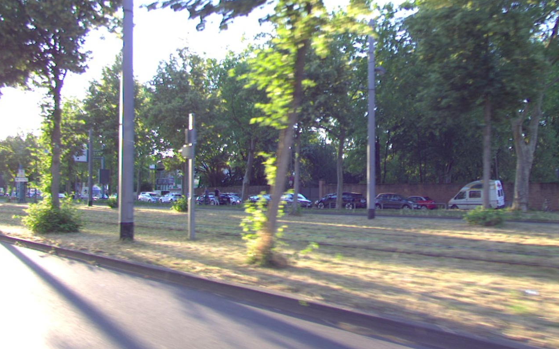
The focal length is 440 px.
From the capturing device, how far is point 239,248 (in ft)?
33.1

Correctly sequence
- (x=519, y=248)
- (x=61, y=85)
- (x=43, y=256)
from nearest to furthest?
(x=519, y=248), (x=43, y=256), (x=61, y=85)

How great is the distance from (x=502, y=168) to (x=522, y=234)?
128ft

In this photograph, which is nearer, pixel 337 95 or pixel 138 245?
pixel 138 245

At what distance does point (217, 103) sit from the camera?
89.5ft

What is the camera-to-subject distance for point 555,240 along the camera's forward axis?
35.4 ft

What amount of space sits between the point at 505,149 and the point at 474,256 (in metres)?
36.9

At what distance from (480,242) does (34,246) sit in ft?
36.4

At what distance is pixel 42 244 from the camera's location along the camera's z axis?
1148 centimetres

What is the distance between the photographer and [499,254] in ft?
27.8

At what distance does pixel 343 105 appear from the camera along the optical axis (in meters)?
23.4

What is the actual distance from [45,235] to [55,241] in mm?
2294

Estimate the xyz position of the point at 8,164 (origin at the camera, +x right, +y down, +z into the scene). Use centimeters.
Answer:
(-3286, -119, 5700)

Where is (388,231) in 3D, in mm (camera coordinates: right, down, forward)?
(3575, 1820, 14190)

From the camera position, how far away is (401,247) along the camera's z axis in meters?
9.73

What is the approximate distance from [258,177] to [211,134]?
119ft

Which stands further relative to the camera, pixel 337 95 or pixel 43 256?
pixel 337 95

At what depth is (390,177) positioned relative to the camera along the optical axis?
50947 millimetres

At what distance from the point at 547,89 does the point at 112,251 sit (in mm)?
15552

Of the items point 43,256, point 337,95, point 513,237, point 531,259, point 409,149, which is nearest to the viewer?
point 531,259

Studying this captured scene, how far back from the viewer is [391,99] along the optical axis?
30.3 m

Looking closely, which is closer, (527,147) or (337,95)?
(337,95)

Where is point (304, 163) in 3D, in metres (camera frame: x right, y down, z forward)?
(3.84, -1.56, 64.75)
